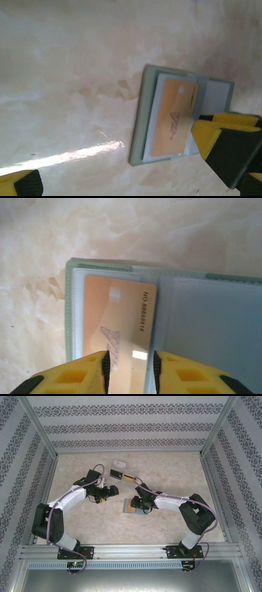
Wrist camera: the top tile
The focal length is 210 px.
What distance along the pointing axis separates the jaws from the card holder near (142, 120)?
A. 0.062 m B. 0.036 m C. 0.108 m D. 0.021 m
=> C
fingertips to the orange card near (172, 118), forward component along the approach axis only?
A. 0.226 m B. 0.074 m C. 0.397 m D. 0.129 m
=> D
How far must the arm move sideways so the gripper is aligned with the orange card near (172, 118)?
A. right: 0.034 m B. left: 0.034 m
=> A
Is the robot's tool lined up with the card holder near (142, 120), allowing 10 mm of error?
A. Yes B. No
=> B
